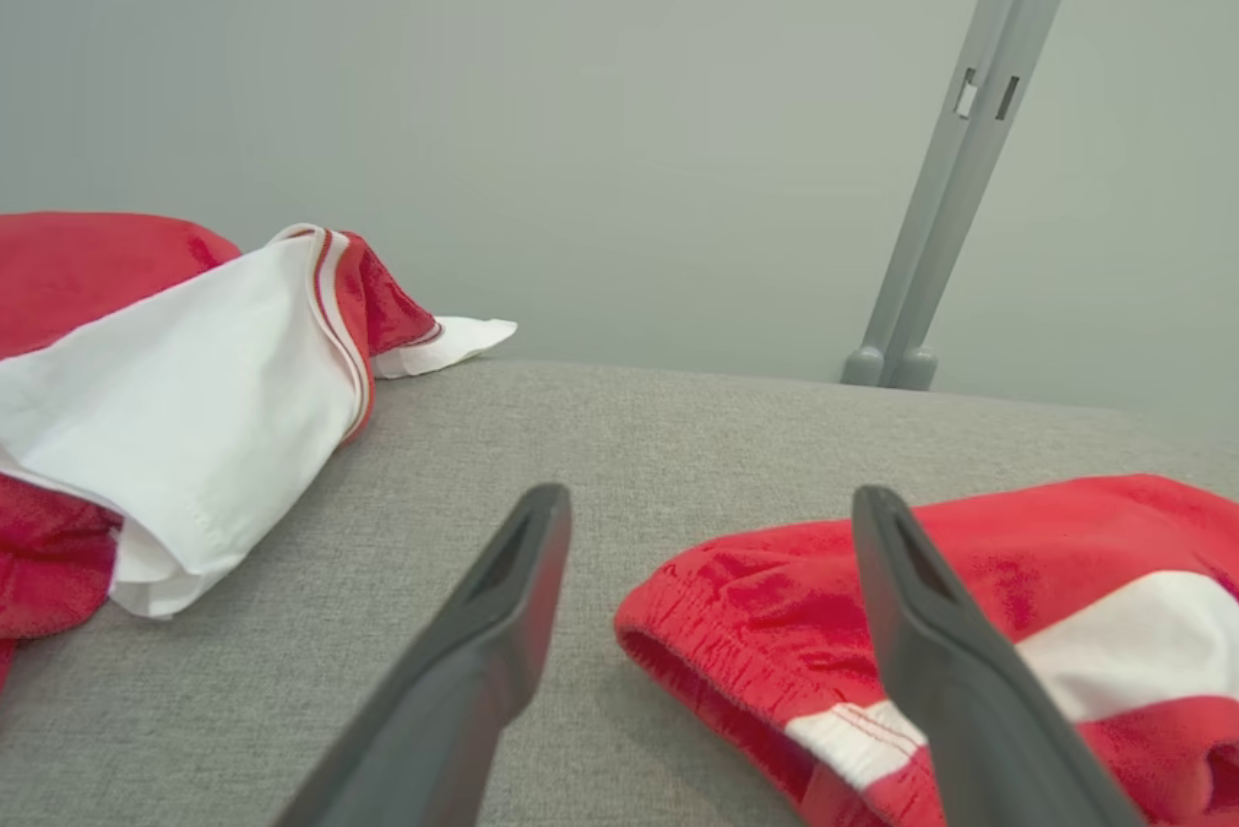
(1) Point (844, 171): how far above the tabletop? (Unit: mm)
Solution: 22
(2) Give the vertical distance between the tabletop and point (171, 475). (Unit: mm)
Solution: 45
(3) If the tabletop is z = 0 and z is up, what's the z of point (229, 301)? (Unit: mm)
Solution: 63
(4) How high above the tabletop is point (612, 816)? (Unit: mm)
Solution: 0
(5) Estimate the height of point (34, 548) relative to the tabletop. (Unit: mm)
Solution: 20
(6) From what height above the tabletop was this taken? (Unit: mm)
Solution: 180
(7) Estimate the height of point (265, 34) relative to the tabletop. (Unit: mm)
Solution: 77
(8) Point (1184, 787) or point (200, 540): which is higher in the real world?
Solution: point (1184, 787)
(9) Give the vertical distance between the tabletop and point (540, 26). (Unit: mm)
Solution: 101
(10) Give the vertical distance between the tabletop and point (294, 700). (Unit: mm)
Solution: 0
